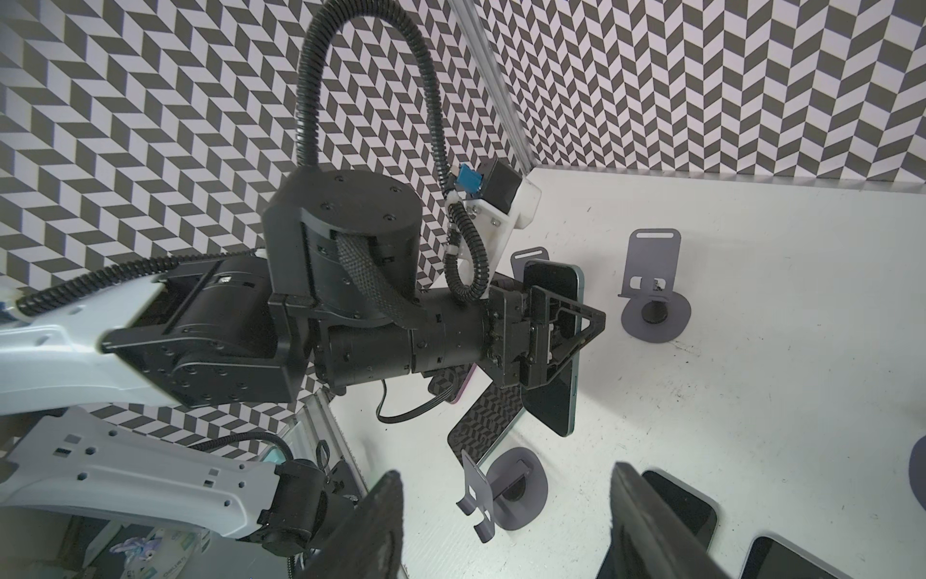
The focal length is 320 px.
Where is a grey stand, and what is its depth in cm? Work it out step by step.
Position in the image: (651, 248)
Opposite edges: (651, 228), (657, 342)
Size in the image = sqrt((657 - 651)^2 + (342 - 228)^2) = 114 px
Actual size: about 13.9 cm
Depth = focal length * actual size / size in the image = 320 * 13.9 / 114 = 39.0 cm
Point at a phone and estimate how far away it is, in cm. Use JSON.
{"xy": [554, 278], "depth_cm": 26.8}
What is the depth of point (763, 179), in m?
0.499
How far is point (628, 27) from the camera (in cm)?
48.0
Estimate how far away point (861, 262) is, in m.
0.362
